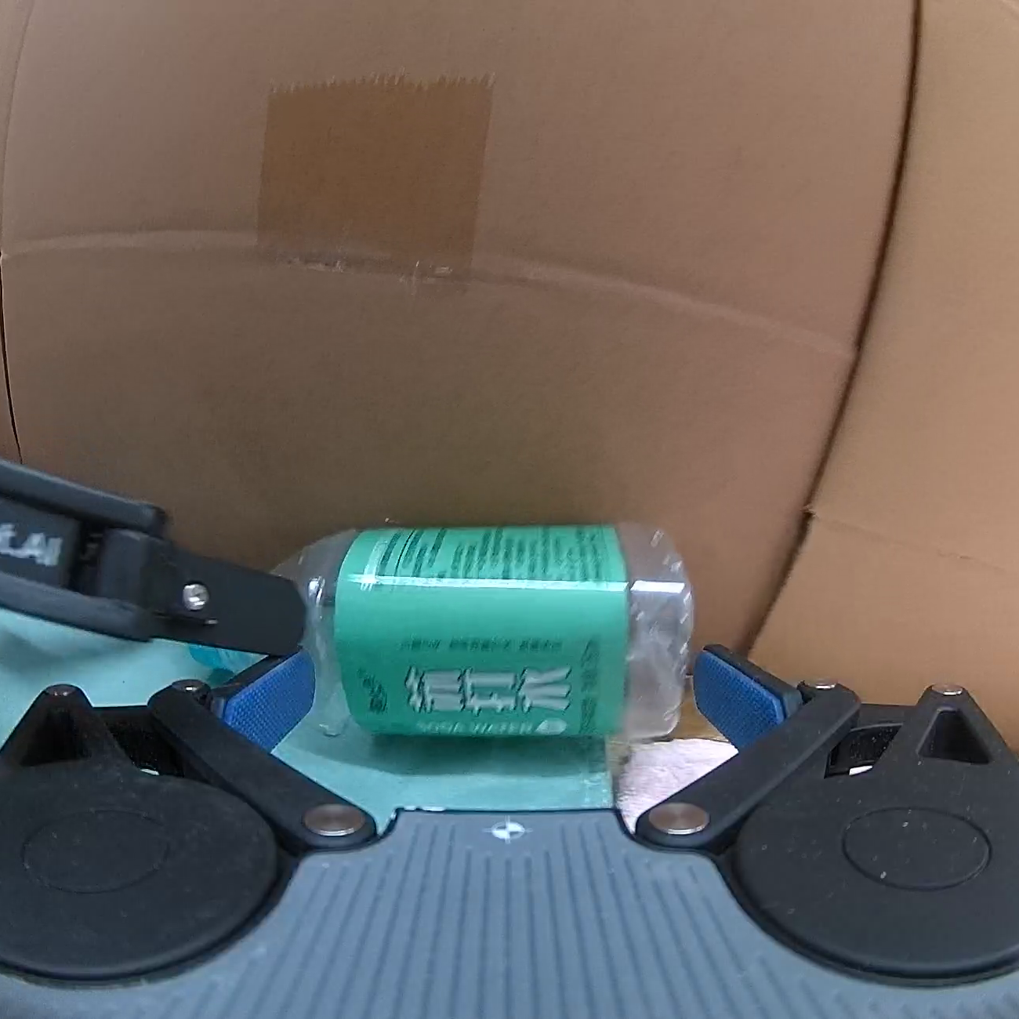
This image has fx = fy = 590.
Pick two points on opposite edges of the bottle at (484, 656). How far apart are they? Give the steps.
Physical size ≈ 5.0 cm
Edge pixels: (484, 528), (484, 734)
Apparent size = 734 − 528 = 206 px
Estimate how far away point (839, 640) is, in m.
0.14
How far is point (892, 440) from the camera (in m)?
0.12
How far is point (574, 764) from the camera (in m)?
0.14
